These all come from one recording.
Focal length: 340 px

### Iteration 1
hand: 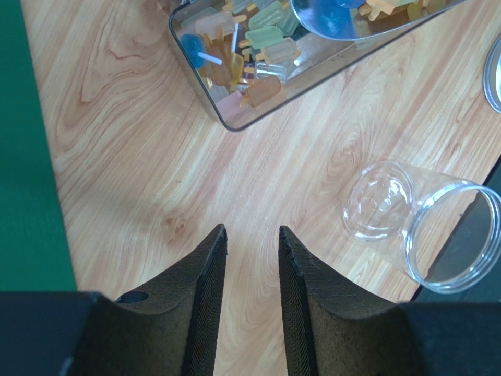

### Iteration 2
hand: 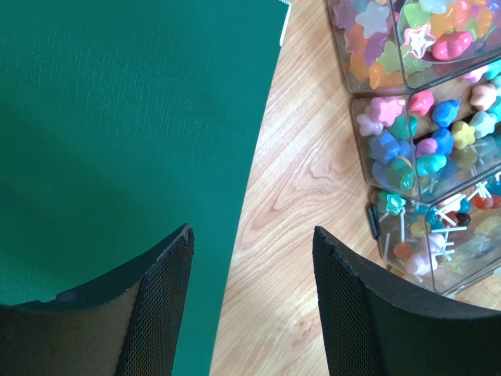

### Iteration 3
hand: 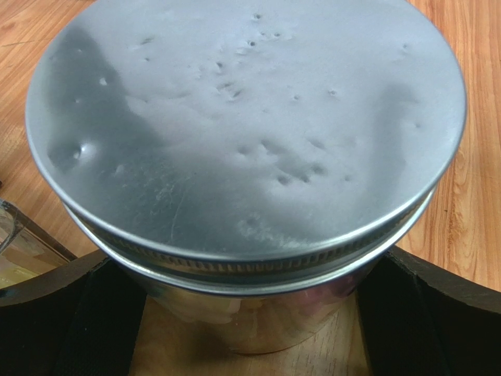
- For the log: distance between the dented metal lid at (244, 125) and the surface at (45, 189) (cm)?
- 15.5 cm
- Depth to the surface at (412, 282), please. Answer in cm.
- 8.8 cm
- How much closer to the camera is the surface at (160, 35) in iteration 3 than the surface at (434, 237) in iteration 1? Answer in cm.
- 29.0 cm
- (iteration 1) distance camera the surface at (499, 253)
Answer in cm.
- 25.3 cm
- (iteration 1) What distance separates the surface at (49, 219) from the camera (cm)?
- 25.4 cm
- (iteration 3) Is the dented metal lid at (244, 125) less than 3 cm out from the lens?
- No
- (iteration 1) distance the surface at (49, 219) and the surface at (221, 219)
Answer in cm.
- 13.2 cm
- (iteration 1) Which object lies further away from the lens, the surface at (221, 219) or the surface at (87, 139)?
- The surface at (221, 219)
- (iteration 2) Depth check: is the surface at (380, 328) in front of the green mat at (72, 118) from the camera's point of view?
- Yes
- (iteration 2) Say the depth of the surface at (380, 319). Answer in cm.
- 6.9 cm
